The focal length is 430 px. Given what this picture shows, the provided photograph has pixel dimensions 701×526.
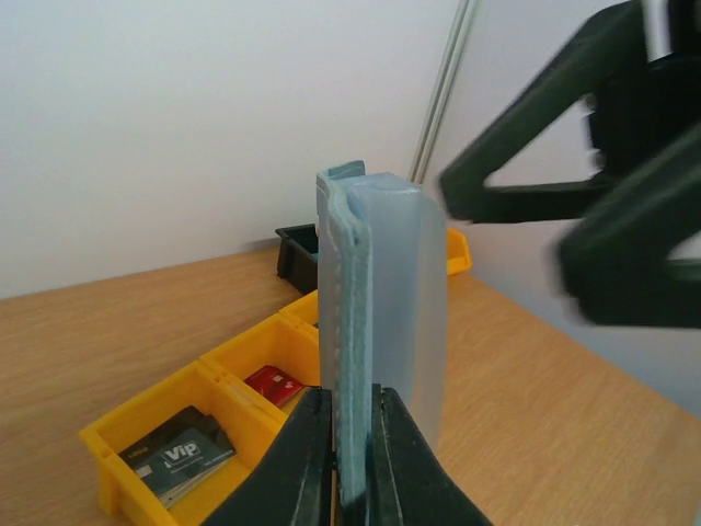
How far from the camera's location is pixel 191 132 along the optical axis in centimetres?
60.7

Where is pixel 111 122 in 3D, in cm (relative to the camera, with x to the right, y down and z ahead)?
(-29.6, -17.2, 53.3)

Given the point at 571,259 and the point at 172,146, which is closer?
the point at 571,259

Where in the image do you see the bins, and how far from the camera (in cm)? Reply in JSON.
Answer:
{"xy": [149, 403], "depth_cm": 38.1}

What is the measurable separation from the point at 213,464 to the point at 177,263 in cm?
39.2

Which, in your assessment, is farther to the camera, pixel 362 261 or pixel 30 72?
pixel 30 72

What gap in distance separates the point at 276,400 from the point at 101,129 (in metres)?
0.396

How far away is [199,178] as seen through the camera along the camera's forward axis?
2.135 ft

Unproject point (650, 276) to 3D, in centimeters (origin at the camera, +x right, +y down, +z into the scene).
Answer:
(4.5, 0.3, 6.4)

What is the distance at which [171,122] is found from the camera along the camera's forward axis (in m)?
0.582

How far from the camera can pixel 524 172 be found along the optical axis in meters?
0.814

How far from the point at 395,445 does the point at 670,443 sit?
71.0 cm

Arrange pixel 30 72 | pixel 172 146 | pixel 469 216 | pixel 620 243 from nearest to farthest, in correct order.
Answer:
pixel 620 243 < pixel 469 216 < pixel 30 72 < pixel 172 146

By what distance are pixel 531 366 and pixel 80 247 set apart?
26.84 inches

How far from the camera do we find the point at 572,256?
65mm

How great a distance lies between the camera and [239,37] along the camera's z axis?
1.918ft

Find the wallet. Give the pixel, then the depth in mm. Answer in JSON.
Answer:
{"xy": [362, 318], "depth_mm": 76}

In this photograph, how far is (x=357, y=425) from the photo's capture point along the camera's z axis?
0.242ft

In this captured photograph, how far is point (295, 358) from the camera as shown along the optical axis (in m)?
0.515
